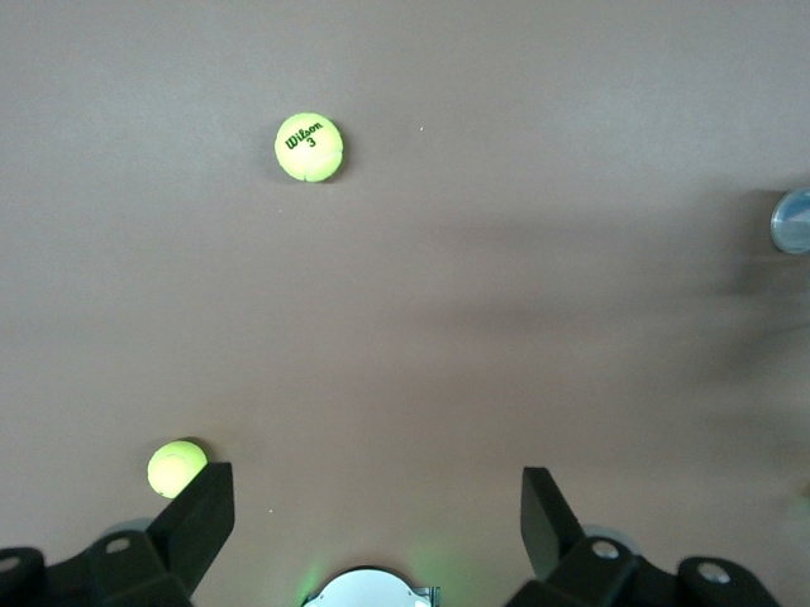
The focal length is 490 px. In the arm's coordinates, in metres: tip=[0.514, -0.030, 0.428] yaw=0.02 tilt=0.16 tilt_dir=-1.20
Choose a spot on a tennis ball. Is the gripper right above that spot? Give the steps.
Tennis ball: at (308, 139)
Going straight down, the gripper lands at: (379, 275)
Offset right in the picture ~ -0.065 m
Offset up in the picture ~ 0.150 m
Picture right, in the arm's axes = (cos(yaw), sin(yaw)) = (cos(0.02), sin(0.02)) = (1.000, 0.020)
Picture up, in the arm's axes = (-sin(yaw), cos(yaw)) = (-0.020, 1.000)
Move = offset right * picture right + offset up * picture up = -0.065 * (1.000, 0.020) + 0.150 * (-0.020, 1.000) = (-0.068, 0.149) m
Goal = tip + move = (0.514, -0.030) + (-0.068, 0.149) = (0.446, 0.119) m
Distance to move = sqrt((-0.068)**2 + 0.149**2) = 0.164 m
Lined up (within 0.02 m)? 0.164 >= 0.02, so no
